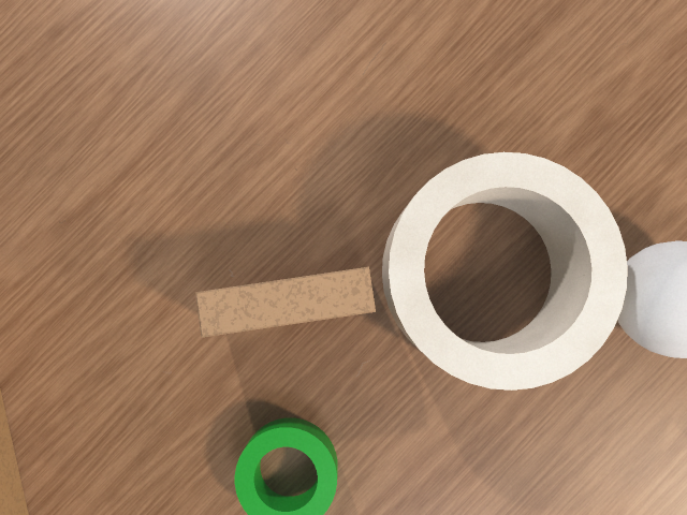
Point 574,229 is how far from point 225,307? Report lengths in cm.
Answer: 16.5 cm.
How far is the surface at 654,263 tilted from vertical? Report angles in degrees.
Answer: 27 deg.
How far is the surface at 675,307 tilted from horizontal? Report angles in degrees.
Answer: 36 deg.
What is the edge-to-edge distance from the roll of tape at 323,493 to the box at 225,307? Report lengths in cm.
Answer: 5.2 cm.
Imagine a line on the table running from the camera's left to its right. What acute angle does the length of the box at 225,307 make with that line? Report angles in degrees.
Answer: 8 deg.
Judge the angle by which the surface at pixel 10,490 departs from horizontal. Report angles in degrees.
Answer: 90 deg.
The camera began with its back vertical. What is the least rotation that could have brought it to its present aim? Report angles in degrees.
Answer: 87 deg.
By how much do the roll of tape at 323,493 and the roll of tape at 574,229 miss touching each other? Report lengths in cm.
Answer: 6.7 cm.
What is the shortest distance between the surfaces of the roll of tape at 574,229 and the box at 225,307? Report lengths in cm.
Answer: 0.8 cm.
